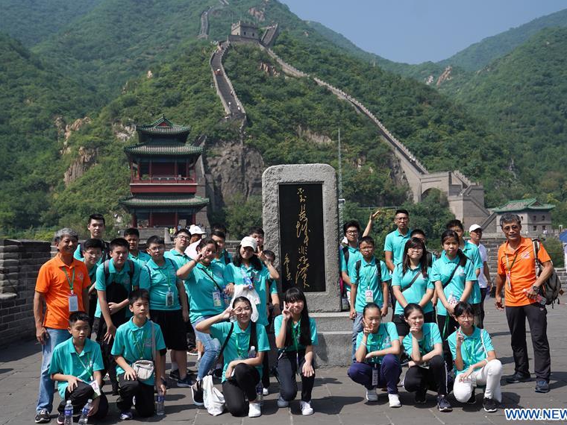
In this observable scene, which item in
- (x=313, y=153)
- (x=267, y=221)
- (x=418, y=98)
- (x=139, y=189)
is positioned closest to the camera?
(x=267, y=221)

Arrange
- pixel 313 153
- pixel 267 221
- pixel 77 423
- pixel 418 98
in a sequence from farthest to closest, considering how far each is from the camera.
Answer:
pixel 418 98 > pixel 313 153 > pixel 267 221 > pixel 77 423

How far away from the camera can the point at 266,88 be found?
214 ft

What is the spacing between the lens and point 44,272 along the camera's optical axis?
188 inches

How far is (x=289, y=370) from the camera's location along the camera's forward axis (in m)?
4.80

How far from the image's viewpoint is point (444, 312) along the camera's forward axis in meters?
5.39

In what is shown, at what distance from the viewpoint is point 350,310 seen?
6273mm

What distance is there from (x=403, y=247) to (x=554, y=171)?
2768 inches

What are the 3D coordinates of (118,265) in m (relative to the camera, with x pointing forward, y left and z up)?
(5.27, 1.39, -0.45)

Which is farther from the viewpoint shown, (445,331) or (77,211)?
(77,211)

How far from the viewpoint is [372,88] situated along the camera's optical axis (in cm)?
7484

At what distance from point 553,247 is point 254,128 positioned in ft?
109

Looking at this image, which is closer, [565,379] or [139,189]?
[565,379]

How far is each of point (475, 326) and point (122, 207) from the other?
4453 centimetres

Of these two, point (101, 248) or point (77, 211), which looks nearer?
point (101, 248)

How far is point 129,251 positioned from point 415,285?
2608 mm

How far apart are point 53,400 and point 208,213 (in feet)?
141

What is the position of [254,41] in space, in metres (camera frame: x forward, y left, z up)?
(72.83, 3.44, 19.98)

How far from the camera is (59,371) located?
15.0ft

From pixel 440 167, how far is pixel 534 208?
13643mm

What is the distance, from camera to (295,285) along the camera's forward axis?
21.2 ft

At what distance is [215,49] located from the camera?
6886 centimetres

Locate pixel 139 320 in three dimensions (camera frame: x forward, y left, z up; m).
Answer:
(4.79, 1.11, -0.83)
